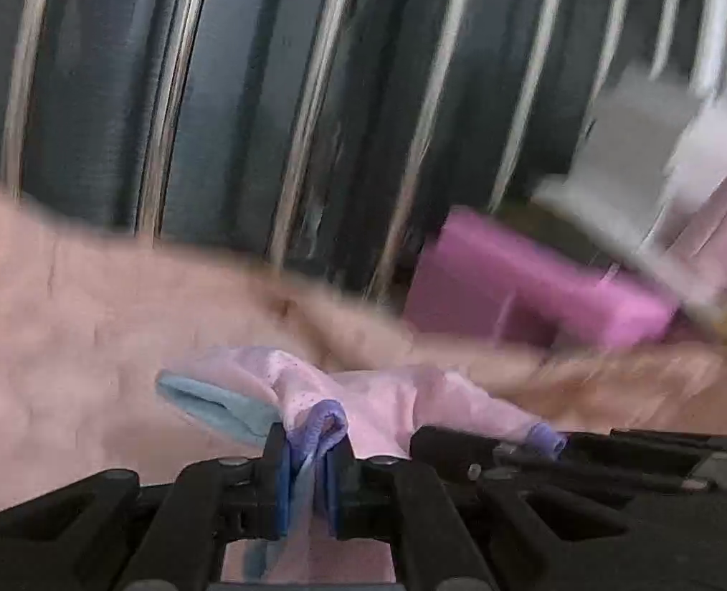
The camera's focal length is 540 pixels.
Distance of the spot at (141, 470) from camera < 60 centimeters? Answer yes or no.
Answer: Yes.
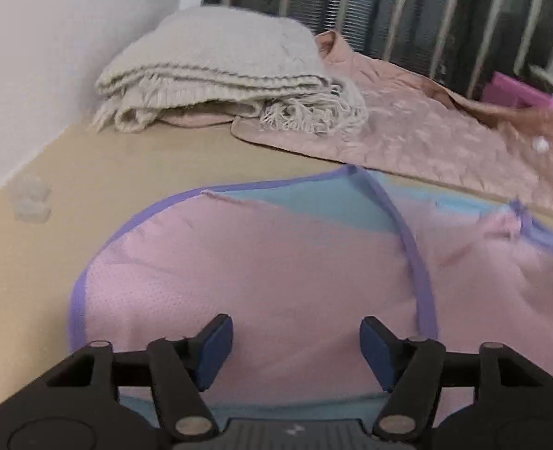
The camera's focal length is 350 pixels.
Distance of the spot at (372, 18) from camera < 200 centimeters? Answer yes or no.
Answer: Yes.
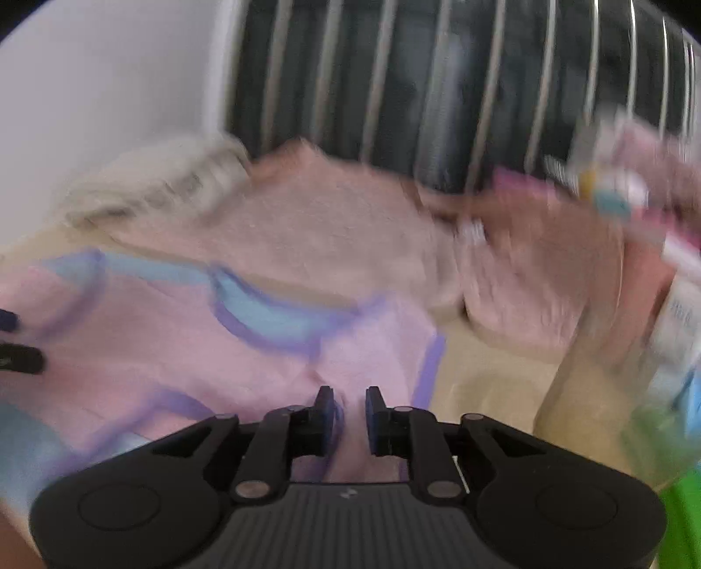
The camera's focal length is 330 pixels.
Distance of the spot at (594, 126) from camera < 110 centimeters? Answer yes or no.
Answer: Yes.
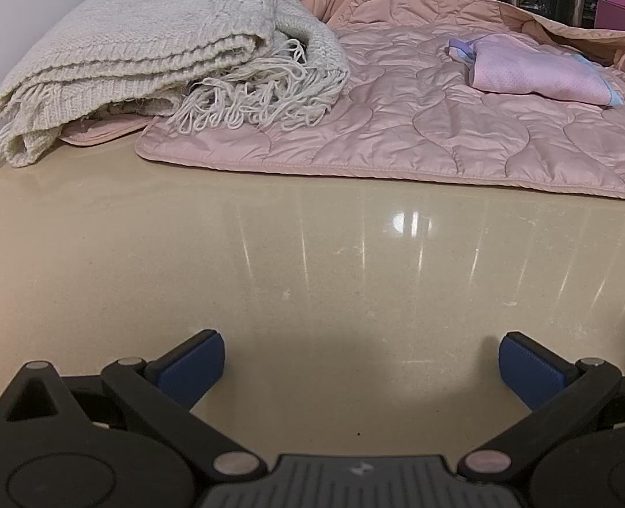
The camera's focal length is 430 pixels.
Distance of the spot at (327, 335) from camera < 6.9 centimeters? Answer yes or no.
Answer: No.
